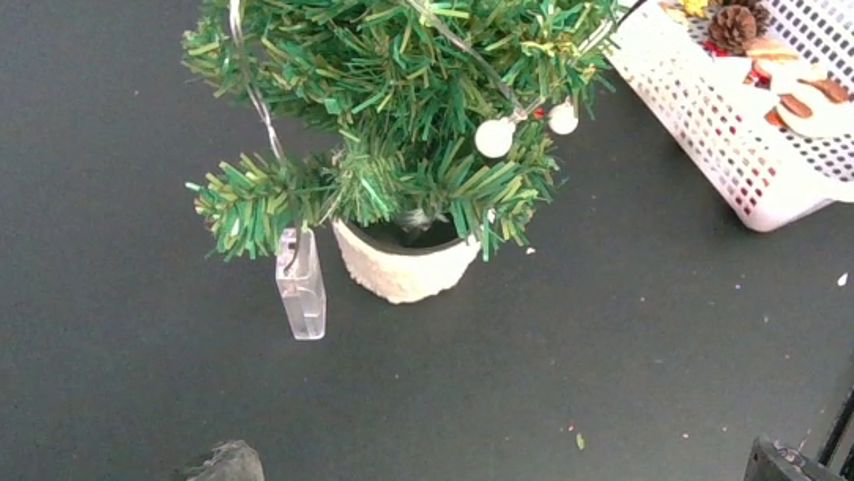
Query: Suppose a cable pulls the pine cone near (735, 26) and the white ball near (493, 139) toward the lens at the same speed. Does the white ball arrive first?
Result: yes
Query: Keeping the white ball visible while masking the pine cone, from which side of the image should a card slide in: left or right?
Result: right
Query: In this photo, which edge of the pine cone faces toward the white ball: right or left?
Result: left
Query: With y pointing up, when moving the mouse from the white ball to the pine cone, is the vertical offset positive or negative?
Result: positive
Query: If a gradient fades the image to black at its top edge, which of the pine cone or the white ball would be dimmed more?
Result: the pine cone
Query: Suppose a cable pulls the pine cone and the white ball toward the lens at the same speed. Does the white ball arrive first?
Result: yes
